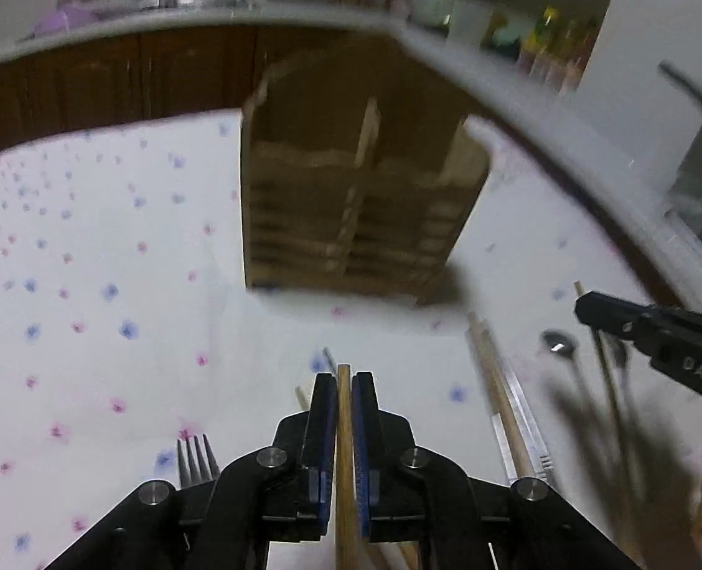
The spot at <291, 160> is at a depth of 20.5 centimetres.
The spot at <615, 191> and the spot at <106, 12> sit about 168.9 centimetres from each other.
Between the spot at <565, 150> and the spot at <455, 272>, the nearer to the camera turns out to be the spot at <455, 272>.
